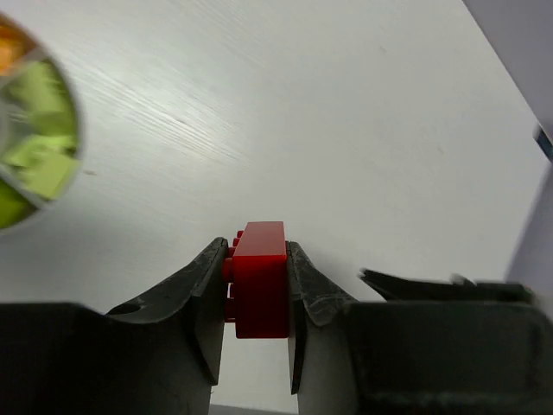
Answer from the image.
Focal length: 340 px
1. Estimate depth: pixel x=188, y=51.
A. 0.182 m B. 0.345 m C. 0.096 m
B
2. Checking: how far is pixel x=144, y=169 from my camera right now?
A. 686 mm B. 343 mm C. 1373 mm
B
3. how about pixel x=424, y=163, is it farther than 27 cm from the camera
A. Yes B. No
A
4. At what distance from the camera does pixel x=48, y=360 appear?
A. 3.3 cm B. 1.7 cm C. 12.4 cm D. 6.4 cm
A
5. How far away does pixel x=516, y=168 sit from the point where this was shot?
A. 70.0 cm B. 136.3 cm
A
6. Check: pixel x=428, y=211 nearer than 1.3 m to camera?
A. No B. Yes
B
